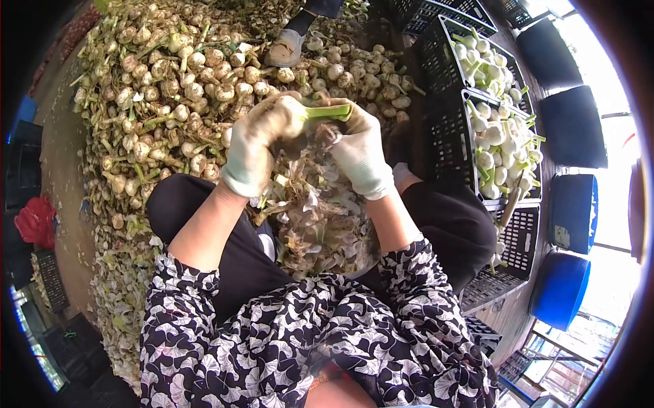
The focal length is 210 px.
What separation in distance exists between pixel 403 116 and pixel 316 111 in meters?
0.480

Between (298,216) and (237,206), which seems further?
(298,216)

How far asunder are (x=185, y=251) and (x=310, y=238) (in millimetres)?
396

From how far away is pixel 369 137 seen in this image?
22.4 centimetres

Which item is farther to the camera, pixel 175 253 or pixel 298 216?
pixel 298 216

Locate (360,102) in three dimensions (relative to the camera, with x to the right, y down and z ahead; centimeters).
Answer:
(12.1, -35.2, 60.7)

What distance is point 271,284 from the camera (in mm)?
358

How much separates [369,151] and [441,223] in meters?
0.229

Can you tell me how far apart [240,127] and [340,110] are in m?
0.113

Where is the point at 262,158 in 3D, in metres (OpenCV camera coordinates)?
(-0.064, -0.056, 0.211)

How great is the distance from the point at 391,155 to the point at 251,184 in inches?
19.66

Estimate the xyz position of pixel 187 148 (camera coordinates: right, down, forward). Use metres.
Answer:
(-0.397, -0.185, 0.507)

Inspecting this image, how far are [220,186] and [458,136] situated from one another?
21.23 inches

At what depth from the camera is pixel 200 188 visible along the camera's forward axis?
0.275 m

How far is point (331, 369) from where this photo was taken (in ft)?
0.540

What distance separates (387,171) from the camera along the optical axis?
0.250 metres

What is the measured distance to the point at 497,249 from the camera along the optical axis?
0.590 metres

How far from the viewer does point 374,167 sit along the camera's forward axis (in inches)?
9.24

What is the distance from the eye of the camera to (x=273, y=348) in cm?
17.4

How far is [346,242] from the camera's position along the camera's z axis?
607mm
